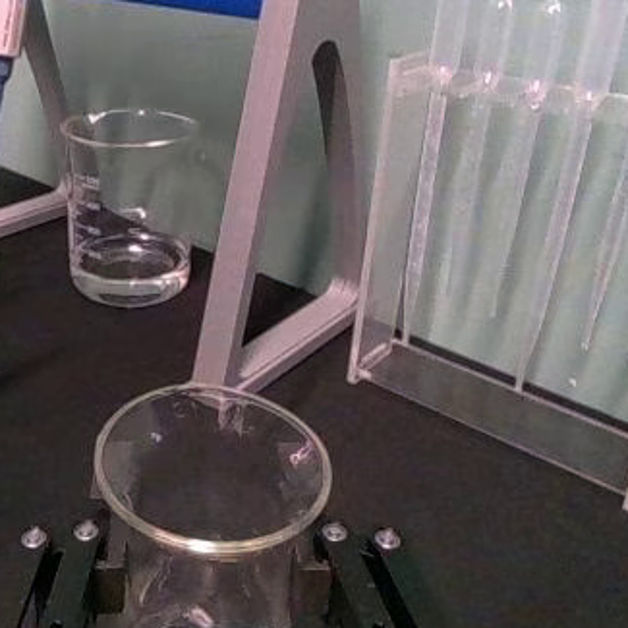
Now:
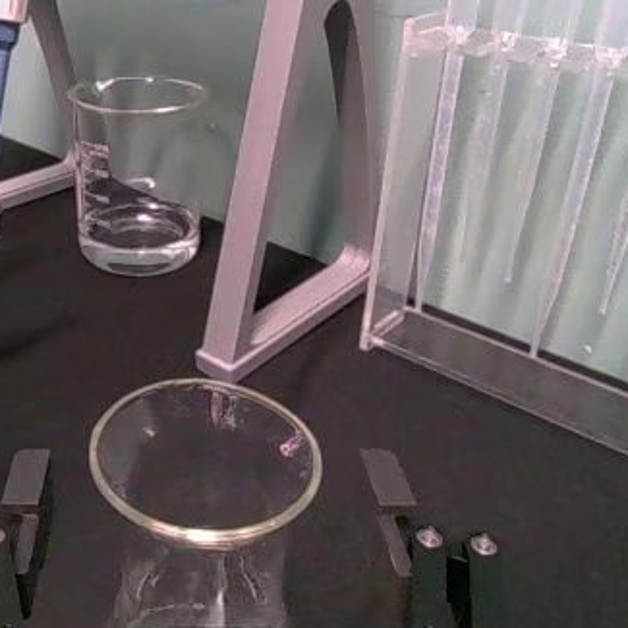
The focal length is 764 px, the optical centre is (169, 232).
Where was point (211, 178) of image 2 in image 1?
[201, 210]
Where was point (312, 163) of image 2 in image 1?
[300, 196]
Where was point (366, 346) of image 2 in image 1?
[353, 379]
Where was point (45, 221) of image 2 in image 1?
[36, 251]
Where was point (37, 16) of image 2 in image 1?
[31, 49]
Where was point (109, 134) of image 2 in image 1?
[101, 166]
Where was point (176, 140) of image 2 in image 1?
[167, 171]
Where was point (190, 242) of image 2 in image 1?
[180, 273]
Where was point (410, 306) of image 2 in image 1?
[397, 338]
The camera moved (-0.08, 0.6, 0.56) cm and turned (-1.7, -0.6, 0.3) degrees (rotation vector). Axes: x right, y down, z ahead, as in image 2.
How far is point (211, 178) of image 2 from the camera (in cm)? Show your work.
Same point in image 1: (201, 210)
Lens distortion: small
With the camera's turn undone = (201, 210) rotated by (1.7, 0.6, -0.3) degrees = (209, 187)
Parallax in y = 187 - 178 = 9 px, too small to triangulate
Estimated depth ≈ 59.8 cm
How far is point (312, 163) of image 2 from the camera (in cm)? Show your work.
Same point in image 1: (300, 196)
Lens distortion: small
With the camera's turn undone = (300, 196) rotated by (1.7, 0.6, -0.3) degrees = (308, 172)
Parallax in y = 172 - 163 = 9 px, too small to triangulate
Estimated depth ≈ 52.2 cm
